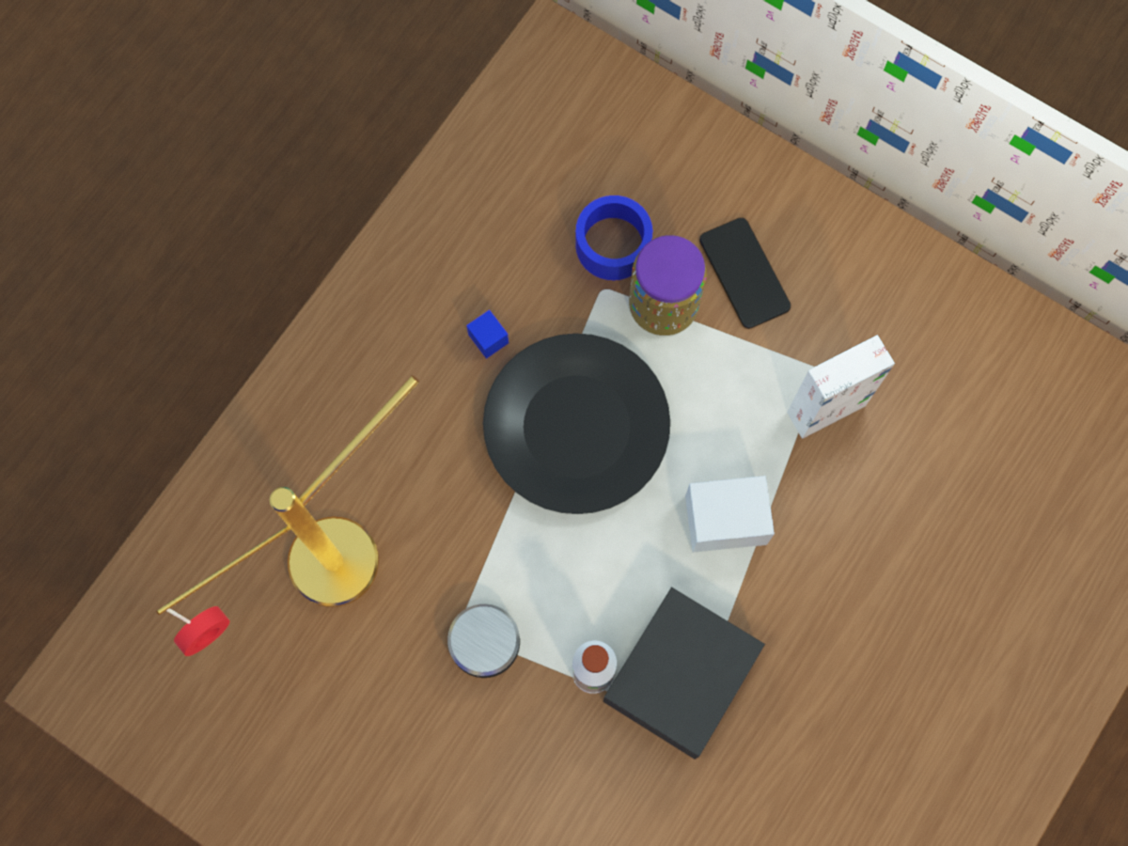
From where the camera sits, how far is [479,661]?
1.79 metres

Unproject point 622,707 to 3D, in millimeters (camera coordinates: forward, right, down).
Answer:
(1751, 67, 326)

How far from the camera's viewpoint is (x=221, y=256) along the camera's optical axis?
2.66m

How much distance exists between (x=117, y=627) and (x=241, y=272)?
955 millimetres

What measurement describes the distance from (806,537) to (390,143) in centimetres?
121.9

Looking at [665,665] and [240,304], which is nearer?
[665,665]

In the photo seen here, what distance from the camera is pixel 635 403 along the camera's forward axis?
190.6 centimetres

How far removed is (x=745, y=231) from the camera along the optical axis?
77.49 inches

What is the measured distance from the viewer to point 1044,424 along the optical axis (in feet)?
6.26

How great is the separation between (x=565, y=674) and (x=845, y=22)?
2.720ft

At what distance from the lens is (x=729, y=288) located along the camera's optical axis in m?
1.95

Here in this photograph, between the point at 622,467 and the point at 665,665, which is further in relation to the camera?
the point at 622,467

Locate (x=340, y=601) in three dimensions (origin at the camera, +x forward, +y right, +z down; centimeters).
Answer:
(183.5, -26.8, 21.4)

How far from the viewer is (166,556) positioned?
1.86 metres

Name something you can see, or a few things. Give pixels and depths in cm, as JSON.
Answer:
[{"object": "block", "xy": [488, 334], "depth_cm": 190.1}, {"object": "jar", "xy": [666, 285], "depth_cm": 181.7}]

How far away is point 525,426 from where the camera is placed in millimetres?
1903

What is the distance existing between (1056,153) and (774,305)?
392 millimetres

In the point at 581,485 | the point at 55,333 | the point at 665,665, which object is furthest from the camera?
the point at 55,333
